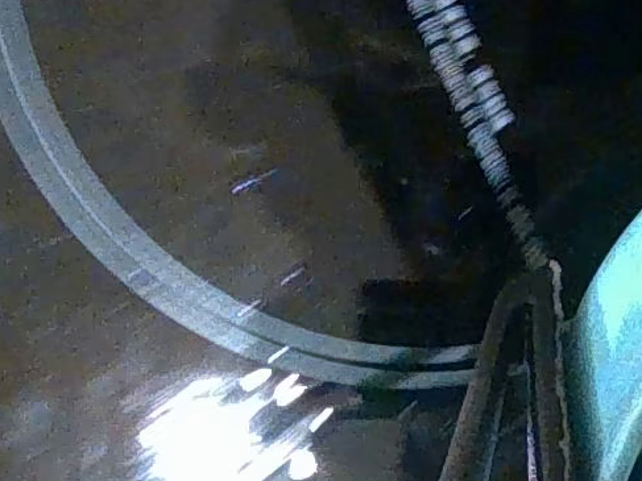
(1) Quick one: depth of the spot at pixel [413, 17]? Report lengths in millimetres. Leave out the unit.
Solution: 217
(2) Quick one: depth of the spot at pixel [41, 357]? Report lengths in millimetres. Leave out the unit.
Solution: 232
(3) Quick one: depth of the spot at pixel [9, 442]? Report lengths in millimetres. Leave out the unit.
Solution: 232
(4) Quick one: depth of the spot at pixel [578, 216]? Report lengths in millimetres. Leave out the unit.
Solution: 220
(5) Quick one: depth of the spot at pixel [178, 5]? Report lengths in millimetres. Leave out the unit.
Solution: 223
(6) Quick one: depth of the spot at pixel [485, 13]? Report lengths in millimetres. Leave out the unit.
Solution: 215
